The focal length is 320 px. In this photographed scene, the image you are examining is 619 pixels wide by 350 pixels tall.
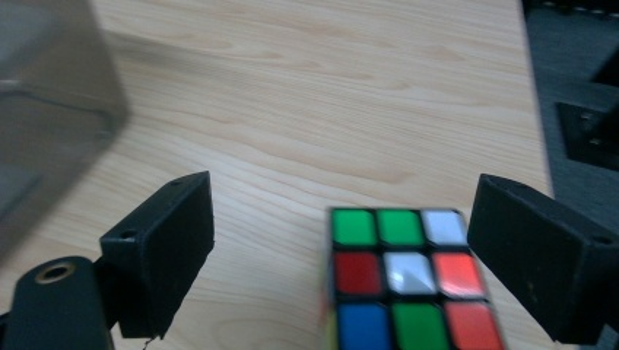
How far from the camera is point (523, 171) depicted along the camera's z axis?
0.717 feet

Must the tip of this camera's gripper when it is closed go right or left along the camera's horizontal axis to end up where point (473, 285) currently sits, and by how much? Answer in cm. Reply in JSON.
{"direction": "right", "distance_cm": 5.0}

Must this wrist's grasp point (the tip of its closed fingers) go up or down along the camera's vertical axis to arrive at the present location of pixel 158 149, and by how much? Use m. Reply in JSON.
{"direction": "up", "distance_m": 0.026}

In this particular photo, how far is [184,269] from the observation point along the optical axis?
2.90 inches

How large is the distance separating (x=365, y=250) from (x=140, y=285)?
0.258ft

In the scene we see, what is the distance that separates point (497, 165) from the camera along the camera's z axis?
22.1 centimetres

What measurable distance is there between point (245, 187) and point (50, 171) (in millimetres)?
127

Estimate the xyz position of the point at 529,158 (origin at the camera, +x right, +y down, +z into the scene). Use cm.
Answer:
(15.9, -1.3, 22.6)

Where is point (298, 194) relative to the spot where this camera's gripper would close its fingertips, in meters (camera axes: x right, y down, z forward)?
(-0.015, 0.004, 0.088)

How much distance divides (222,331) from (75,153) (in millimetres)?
159

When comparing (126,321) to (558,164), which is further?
(558,164)

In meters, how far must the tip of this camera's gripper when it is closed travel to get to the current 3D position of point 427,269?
0.042

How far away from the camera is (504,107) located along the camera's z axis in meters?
0.259

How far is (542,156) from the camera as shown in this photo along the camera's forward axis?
0.746ft

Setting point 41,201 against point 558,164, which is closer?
point 41,201

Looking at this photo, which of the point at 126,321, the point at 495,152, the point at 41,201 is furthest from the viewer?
the point at 495,152

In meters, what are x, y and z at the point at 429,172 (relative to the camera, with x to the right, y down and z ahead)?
(0.082, -0.002, 0.214)

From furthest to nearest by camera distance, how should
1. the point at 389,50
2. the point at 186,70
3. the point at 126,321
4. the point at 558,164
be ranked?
the point at 558,164
the point at 389,50
the point at 186,70
the point at 126,321

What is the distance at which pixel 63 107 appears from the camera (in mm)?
239

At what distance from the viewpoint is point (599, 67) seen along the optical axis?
1403 mm

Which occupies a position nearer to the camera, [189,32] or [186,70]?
[186,70]

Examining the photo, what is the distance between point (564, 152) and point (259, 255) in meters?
1.297

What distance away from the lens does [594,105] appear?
4.089ft

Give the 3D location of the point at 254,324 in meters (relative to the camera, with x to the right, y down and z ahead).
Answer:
(-0.026, 0.072, 0.154)

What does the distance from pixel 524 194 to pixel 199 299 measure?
148 mm

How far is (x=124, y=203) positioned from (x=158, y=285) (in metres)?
0.151

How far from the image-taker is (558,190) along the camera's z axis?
3.240 feet
